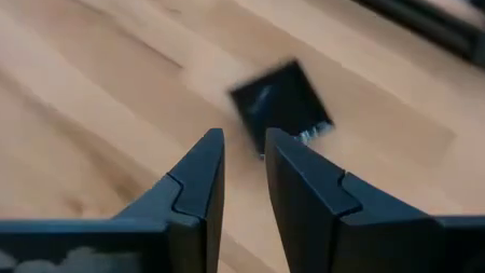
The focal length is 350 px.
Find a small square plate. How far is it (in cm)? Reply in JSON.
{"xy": [277, 101], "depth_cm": 27.9}
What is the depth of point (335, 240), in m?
0.062
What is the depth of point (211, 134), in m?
0.100
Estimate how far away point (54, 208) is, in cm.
30.2
